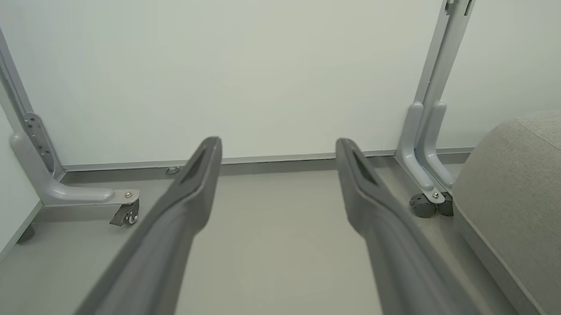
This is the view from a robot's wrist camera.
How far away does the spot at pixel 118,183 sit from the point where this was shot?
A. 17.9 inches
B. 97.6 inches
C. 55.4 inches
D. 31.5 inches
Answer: D. 31.5 inches
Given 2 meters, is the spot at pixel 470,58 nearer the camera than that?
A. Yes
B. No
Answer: A. Yes
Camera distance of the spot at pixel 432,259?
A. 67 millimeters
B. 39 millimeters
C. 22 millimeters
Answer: A. 67 millimeters
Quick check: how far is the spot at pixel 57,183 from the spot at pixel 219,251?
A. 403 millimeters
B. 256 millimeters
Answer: A. 403 millimeters
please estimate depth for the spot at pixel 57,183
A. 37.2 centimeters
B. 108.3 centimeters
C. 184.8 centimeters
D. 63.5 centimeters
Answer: D. 63.5 centimeters
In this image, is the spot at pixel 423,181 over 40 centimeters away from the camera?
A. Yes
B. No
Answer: A. Yes
